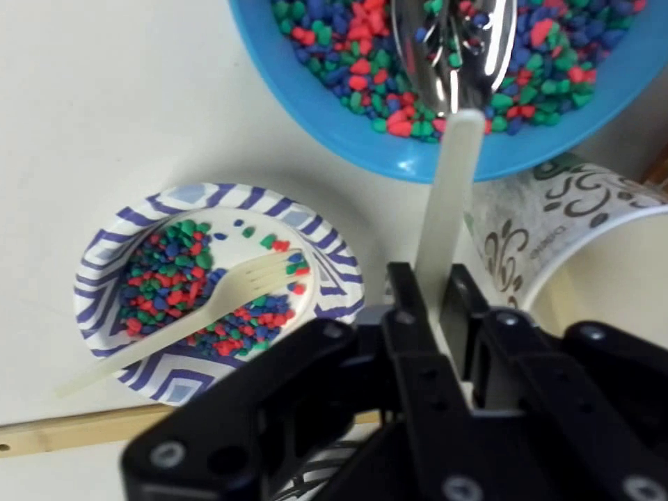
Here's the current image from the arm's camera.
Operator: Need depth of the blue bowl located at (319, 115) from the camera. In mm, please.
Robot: 198 mm
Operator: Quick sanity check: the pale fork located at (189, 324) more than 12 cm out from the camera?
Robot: yes
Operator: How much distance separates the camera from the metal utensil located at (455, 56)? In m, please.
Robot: 0.207 m
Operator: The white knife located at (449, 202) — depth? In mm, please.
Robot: 145 mm
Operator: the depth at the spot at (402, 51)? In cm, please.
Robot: 20.5 cm
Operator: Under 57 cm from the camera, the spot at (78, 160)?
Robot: yes
